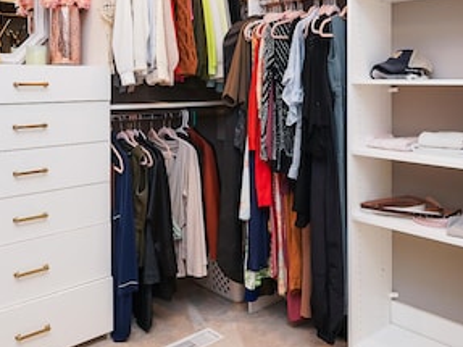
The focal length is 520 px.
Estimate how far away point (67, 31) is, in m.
2.47
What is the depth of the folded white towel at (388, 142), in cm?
223.0
